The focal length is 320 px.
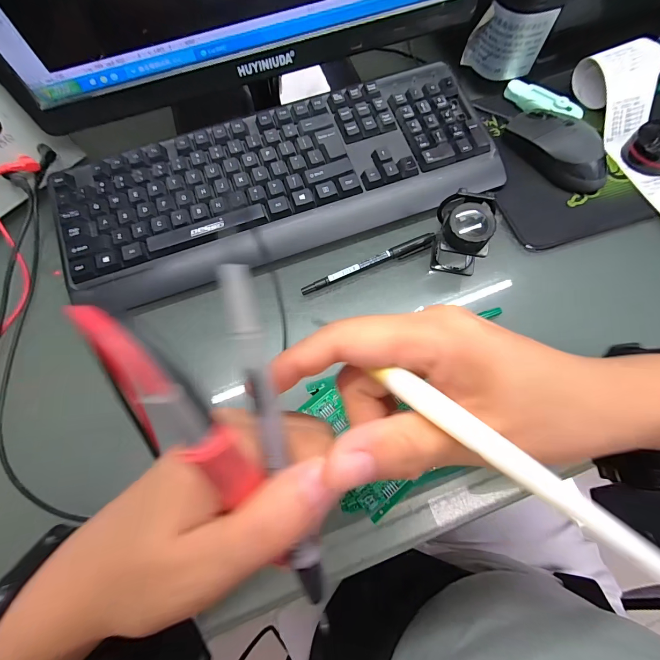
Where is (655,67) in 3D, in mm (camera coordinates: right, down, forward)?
(337, -271, 327)

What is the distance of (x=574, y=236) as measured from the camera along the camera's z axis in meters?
0.314

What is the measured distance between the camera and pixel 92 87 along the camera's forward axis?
0.285 metres

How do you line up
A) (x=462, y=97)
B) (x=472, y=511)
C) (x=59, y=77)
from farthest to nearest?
(x=462, y=97), (x=59, y=77), (x=472, y=511)

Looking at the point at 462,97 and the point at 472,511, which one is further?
the point at 462,97

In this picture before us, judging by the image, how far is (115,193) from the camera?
30.8 centimetres

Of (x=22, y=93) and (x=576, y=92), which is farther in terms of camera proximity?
(x=576, y=92)

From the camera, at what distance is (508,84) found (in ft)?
1.211

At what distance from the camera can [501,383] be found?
0.357 feet

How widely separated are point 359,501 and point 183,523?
13.0cm

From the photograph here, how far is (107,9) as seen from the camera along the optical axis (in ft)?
1.330

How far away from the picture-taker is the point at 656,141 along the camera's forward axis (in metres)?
0.321

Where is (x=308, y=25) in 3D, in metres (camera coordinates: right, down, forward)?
(-0.020, -0.283, 0.293)

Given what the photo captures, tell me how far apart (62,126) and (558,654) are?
0.575 metres

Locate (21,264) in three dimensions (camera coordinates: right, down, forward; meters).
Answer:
(-0.305, -0.064, 0.313)

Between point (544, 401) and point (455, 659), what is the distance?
241 mm

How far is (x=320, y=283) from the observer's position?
29.9 cm

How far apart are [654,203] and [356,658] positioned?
543mm

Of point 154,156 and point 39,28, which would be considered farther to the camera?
point 39,28

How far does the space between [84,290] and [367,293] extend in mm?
263

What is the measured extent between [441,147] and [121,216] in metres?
0.321

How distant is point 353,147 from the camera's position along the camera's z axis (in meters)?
0.321

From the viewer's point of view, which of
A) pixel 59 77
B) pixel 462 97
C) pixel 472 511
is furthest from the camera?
pixel 462 97
